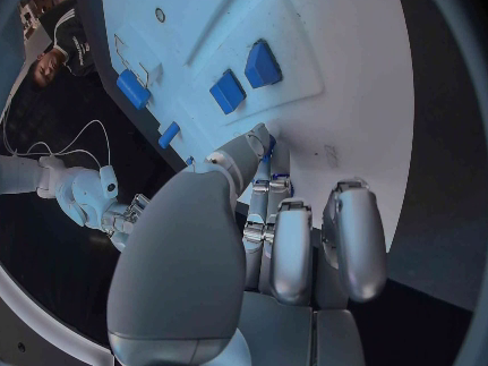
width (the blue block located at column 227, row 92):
2.0 centimeters
